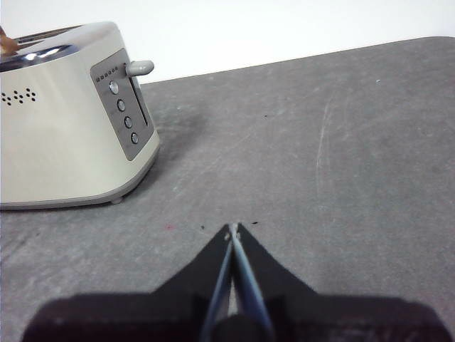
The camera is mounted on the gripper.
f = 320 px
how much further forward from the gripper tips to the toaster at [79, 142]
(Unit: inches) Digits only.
8.4
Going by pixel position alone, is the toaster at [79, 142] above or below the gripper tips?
above
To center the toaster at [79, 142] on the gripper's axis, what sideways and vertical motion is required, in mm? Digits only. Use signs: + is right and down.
-157, 20
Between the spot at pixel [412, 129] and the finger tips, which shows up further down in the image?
the finger tips
